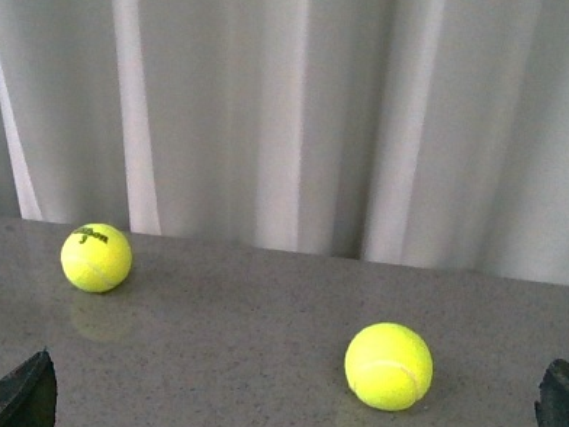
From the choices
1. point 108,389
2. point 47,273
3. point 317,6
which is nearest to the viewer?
point 108,389

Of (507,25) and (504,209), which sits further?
(504,209)

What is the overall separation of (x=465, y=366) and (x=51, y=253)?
1.484ft

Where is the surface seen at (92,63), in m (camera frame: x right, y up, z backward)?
(-0.211, 0.164, -0.626)

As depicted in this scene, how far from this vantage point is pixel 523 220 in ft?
2.092

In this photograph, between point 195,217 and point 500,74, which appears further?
point 195,217

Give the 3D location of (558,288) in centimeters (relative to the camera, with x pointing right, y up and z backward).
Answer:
(29.4, -8.1, -64.1)

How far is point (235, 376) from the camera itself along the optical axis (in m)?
0.485

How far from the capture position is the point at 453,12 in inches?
20.73

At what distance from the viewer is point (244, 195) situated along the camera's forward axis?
2.196ft

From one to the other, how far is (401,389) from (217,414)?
5.66 inches

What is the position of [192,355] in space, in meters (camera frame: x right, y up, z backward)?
(-0.082, -0.126, -0.506)

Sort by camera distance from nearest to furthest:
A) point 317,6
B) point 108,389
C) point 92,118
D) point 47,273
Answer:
point 108,389 < point 317,6 < point 47,273 < point 92,118

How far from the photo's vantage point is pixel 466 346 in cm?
54.2

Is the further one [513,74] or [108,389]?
[513,74]

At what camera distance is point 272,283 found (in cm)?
61.6

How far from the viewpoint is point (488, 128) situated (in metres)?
0.595

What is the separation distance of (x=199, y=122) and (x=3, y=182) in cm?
28.3

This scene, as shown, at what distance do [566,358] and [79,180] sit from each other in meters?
0.561

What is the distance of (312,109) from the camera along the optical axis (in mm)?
587

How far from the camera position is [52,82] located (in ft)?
2.049

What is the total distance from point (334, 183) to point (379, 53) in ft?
0.468

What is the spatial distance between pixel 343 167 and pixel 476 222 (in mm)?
161
